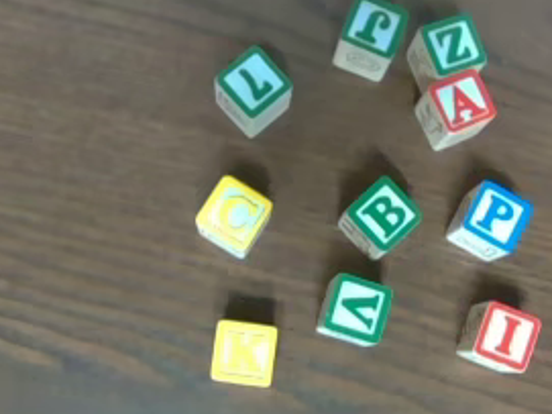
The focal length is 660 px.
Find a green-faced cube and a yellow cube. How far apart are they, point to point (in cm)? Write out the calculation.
Green-faced cube: pixel (255, 88), depth ≈ 34.3 cm
Yellow cube: pixel (237, 211), depth ≈ 33.7 cm
Difference in the image plane ≈ 6.5 cm
Depth difference = 34.3 - 33.7 = 0.6 cm
Straight-line distance = √(difference in the image plane² + depth difference²) = √(6.5² + 0.6²) = 6.5 cm
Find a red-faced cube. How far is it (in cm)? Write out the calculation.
Pixel: (500, 337)
Edge pixels: (488, 368), (509, 308)
Size in pixels = √((509 - 488)² + (368 - 308)²) = 64 px
Real size ≈ 3.3 cm
Distance from the camera = focal length · real size / size in pixels = 660 · 3.3 / 64 = 34.0 cm
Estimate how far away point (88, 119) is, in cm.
36.5
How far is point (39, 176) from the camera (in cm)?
36.0
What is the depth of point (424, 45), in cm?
35.6
